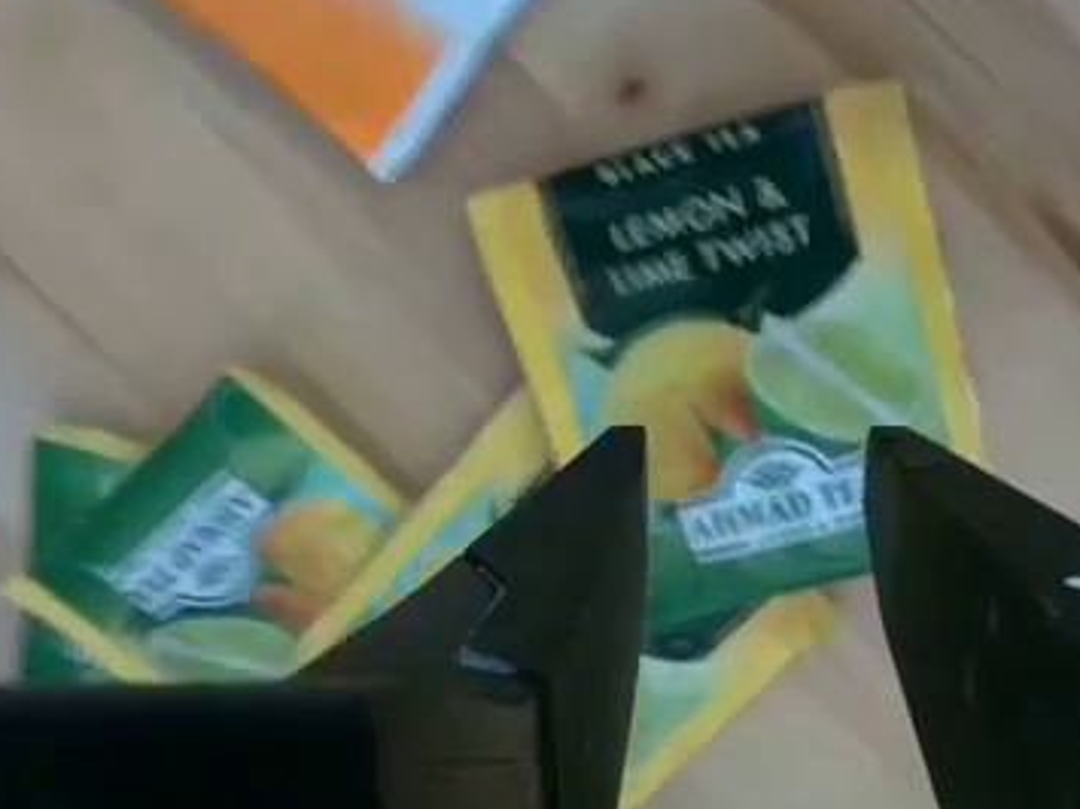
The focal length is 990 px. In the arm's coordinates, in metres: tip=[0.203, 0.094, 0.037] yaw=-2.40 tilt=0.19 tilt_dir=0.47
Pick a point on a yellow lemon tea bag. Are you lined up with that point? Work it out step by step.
Yellow lemon tea bag: pixel (734, 381)
Where the gripper would land: (805, 358)
Error right in the image ≈ -0.010 m
Error up in the image ≈ -0.004 m
Image right, in the arm's axes = (cos(yaw), sin(yaw)) = (cos(-2.40), sin(-2.40)) = (-0.737, -0.675)
Image up, in the arm's axes = (-sin(yaw), cos(yaw)) = (0.675, -0.737)
Move = error right × image right + error up × image up = -0.010 × (-0.737, -0.675) + (-0.004) × (0.675, -0.737) = (0.005, 0.010) m
Target = tip + move = (0.203, 0.094) + (0.005, 0.010) = (0.208, 0.104) m
Distance to move = √(0.005² + 0.010²) = 0.011 m
Lined up (within 0.02 m)? 0.011 < 0.02, so yes
